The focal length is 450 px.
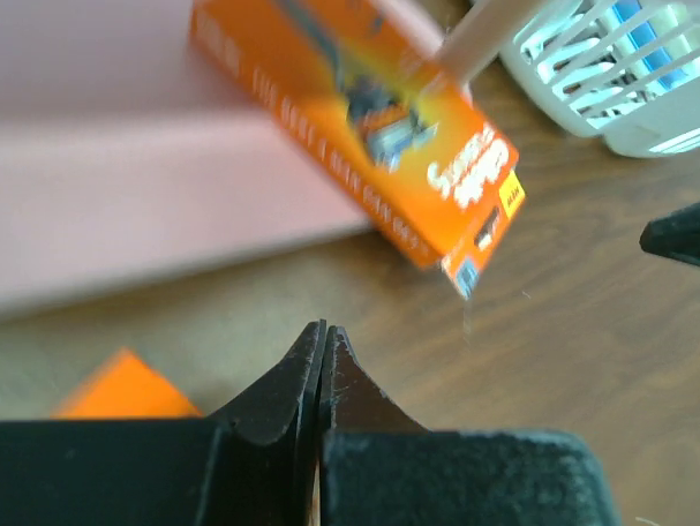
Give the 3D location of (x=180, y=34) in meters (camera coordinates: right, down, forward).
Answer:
(-0.086, -0.116, 0.226)

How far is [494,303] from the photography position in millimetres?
303

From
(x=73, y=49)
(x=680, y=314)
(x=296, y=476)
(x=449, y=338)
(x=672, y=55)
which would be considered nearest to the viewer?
(x=296, y=476)

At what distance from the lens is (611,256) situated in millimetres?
377

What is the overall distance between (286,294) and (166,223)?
0.239ft

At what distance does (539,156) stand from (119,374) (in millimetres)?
345

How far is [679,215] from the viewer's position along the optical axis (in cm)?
21.3

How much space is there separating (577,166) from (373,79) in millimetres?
241

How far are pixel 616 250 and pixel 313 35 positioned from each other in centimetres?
30.9

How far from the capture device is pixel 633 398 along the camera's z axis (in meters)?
0.337

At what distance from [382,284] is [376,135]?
87mm

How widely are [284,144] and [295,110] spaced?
21mm

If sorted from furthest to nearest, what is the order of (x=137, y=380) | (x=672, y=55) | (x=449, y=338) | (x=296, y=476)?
1. (x=672, y=55)
2. (x=449, y=338)
3. (x=137, y=380)
4. (x=296, y=476)

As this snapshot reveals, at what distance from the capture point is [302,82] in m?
0.221

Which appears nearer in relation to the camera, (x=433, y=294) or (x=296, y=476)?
(x=296, y=476)

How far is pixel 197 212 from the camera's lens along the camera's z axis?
20.4 cm

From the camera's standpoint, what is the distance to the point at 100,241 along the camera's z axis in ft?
0.601

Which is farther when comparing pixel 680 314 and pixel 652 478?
pixel 680 314

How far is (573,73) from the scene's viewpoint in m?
0.345

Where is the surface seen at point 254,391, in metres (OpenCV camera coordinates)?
(-0.019, 0.026, 0.090)

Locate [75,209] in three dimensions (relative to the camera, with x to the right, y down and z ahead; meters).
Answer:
(-0.112, -0.022, 0.182)

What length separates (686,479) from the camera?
1.102 feet

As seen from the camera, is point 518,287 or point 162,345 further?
point 518,287
